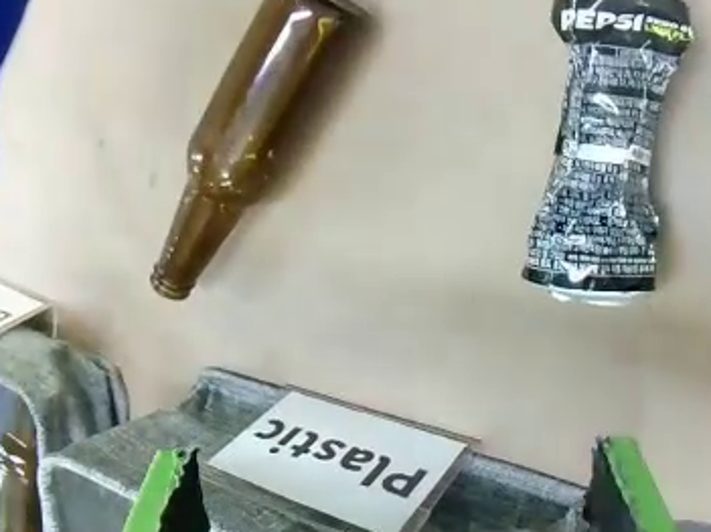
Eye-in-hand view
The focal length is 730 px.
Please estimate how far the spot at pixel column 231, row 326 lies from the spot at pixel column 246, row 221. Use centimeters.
Best guess: 6.5 cm.
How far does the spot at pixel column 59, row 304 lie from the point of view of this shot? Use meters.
Its depth is about 0.538 m.
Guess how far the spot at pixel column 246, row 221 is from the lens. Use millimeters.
It's roughly 426 mm from the lens.
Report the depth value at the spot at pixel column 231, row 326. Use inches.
The depth is 17.3 in.
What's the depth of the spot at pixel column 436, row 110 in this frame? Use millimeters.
I'd say 354 mm.
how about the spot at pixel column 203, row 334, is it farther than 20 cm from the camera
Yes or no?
yes
